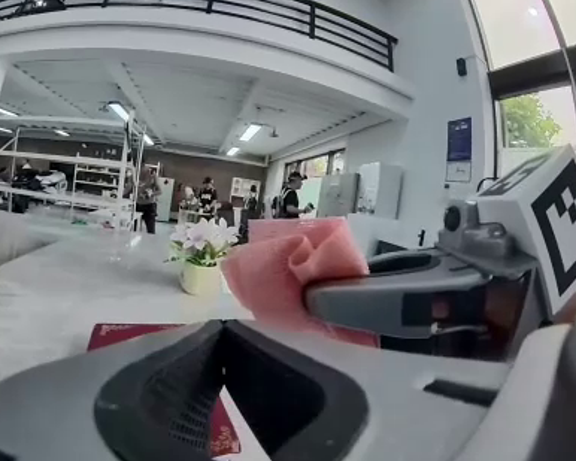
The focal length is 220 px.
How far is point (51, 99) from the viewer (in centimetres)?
220.3

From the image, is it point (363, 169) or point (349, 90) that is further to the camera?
point (363, 169)

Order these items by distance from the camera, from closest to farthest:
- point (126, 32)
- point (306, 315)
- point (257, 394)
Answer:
1. point (257, 394)
2. point (306, 315)
3. point (126, 32)

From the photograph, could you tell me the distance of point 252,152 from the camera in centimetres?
547.3

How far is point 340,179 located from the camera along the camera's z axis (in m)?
3.488

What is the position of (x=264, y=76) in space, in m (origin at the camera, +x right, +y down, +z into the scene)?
(-0.167, -1.689, 2.185)

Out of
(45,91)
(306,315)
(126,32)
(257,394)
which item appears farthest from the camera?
(45,91)

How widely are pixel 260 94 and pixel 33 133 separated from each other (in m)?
5.579

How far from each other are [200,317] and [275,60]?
255.8 centimetres

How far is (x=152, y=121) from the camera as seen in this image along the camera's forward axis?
3.740m

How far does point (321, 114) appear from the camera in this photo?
3.701 metres

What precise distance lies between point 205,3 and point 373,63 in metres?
2.361

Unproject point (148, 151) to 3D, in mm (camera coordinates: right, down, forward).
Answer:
(-2959, -1742, 4058)

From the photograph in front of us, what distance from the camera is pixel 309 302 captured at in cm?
15.0

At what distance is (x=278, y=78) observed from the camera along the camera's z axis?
221.7 cm

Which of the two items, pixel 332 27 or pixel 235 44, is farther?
pixel 332 27

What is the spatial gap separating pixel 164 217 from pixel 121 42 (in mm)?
3613

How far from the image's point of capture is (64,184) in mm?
1737

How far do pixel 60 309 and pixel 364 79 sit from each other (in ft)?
10.988

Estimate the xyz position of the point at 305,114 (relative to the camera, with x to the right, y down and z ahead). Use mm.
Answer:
(379, -2009, 3745)

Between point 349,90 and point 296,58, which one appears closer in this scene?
point 296,58

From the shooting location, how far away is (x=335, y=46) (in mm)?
2280

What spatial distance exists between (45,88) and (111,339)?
16.049 ft
